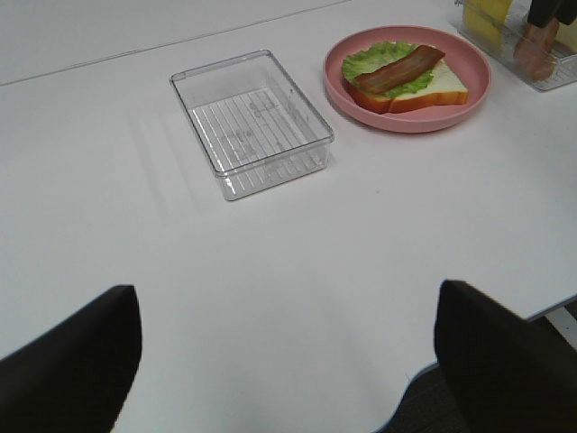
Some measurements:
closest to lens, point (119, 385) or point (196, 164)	point (119, 385)
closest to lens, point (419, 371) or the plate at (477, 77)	point (419, 371)
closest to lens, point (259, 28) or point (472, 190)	point (472, 190)
